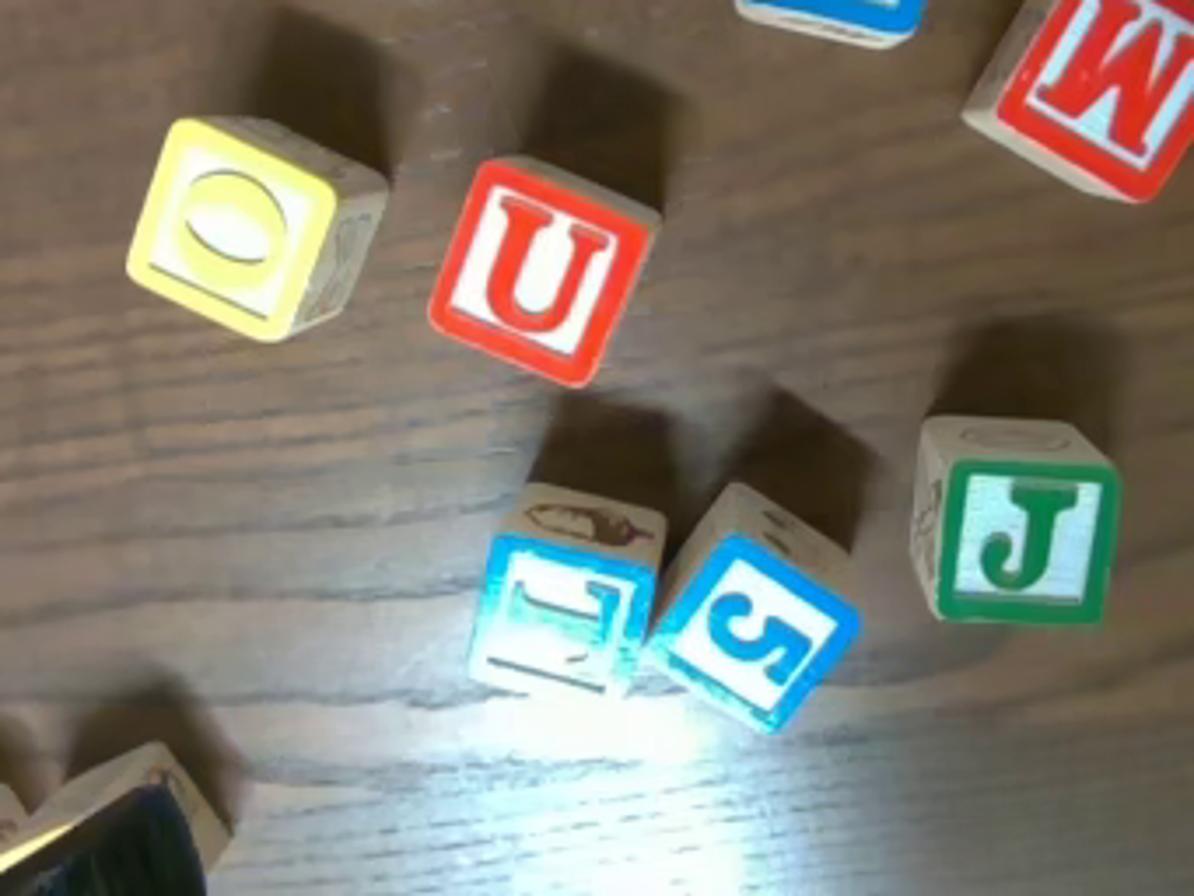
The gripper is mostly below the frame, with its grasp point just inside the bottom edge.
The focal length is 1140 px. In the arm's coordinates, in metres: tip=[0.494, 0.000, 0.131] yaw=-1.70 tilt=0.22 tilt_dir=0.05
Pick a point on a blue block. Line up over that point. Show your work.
Blue block: at (754, 631)
Spot straight below the gripper: (731, 464)
Offset right in the image ≈ 0.005 m
Offset up in the image ≈ -0.025 m
Image right, in the arm's axes = (cos(yaw), sin(yaw)) = (cos(-1.70), sin(-1.70)) = (-0.129, -0.992)
Image up, in the arm's axes = (-sin(yaw), cos(yaw)) = (0.992, -0.129)
Move = offset right * image right + offset up * image up = 0.005 * (-0.129, -0.992) + (-0.025) * (0.992, -0.129) = (-0.025, -0.002) m
Target = tip + move = (0.494, 0.000) + (-0.025, -0.002) = (0.469, -0.002) m
Length of the move = sqrt((-0.025)^2 + (-0.002)^2) = 0.025 m
Already lined up (within 0.02 m)? 0.025 >= 0.02, so no
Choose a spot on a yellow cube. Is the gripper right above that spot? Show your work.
Yellow cube: at (264, 211)
Spot straight below the gripper: (731, 464)
Offset right in the image ≈ -0.077 m
Offset up in the image ≈ 0.049 m
Image right, in the arm's axes = (cos(yaw), sin(yaw)) = (cos(-1.70), sin(-1.70)) = (-0.129, -0.992)
Image up, in the arm's axes = (-sin(yaw), cos(yaw)) = (0.992, -0.129)
Move = offset right * image right + offset up * image up = -0.077 * (-0.129, -0.992) + 0.049 * (0.992, -0.129) = (0.059, 0.070) m
Target = tip + move = (0.494, 0.000) + (0.059, 0.070) = (0.553, 0.070) m
Length of the move = sqrt(0.059^2 + 0.070^2) = 0.092 m
Lined up (within 0.02 m)? 0.092 >= 0.02, so no
